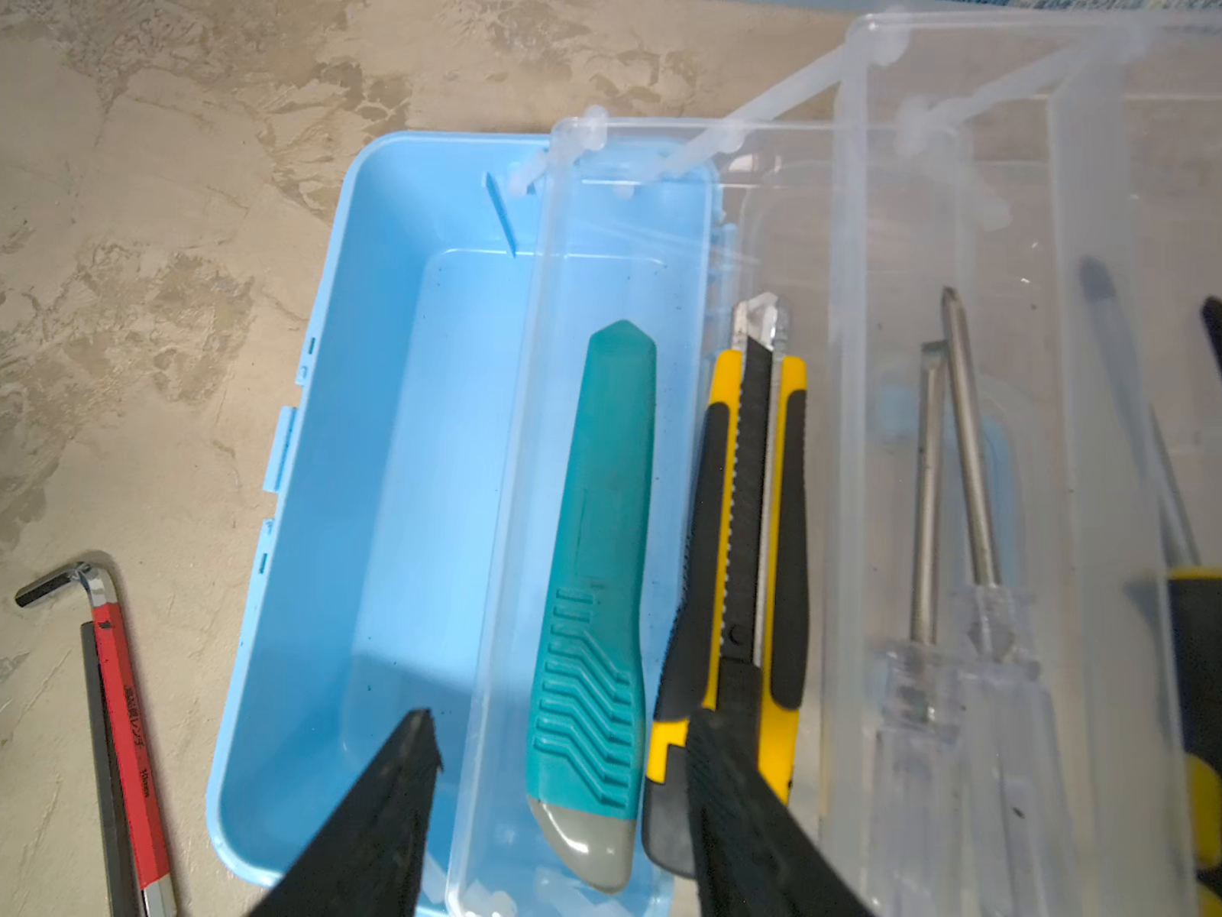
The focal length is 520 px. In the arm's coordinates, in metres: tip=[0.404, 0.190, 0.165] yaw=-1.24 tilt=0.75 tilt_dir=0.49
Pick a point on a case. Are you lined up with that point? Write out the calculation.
Case: at (351, 476)
Where the gripper would land if lowered straight down: (585, 694)
Offset right in the picture ≈ -0.111 m
Offset up in the picture ≈ 0.077 m
Picture right, in the arm's axes = (cos(yaw), sin(yaw)) = (cos(-1.24), sin(-1.24)) = (0.325, -0.946)
Picture up, in the arm's axes = (-sin(yaw), cos(yaw)) = (0.946, 0.325)
Move = offset right × picture right + offset up × picture up = -0.111 × (0.325, -0.946) + 0.077 × (0.946, 0.325) = (0.037, 0.130) m
New position = tip + move = (0.404, 0.190) + (0.037, 0.130) = (0.441, 0.320) m
Length of the move = √(0.037² + 0.130²) = 0.135 m
Lined up (within 0.02 m)? 0.135 ≥ 0.02, so no
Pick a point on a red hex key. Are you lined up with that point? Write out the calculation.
Red hex key: at (127, 715)
Where the gripper would land if lowered straight down: (585, 694)
Offset right in the picture ≈ -0.235 m
Offset up in the picture ≈ -0.024 m
Picture right, in the arm's axes = (cos(yaw), sin(yaw)) = (cos(-1.24), sin(-1.24)) = (0.325, -0.946)
Picture up, in the arm's axes = (-sin(yaw), cos(yaw)) = (0.946, 0.325)
Move = offset right × picture right + offset up × picture up = -0.235 × (0.325, -0.946) + (-0.024) × (0.946, 0.325) = (-0.099, 0.215) m
New position = tip + move = (0.404, 0.190) + (-0.099, 0.215) = (0.305, 0.405) m
Length of the move = √((-0.099)² + 0.215²) = 0.237 m
Lined up (within 0.02 m)? 0.237 ≥ 0.02, so no
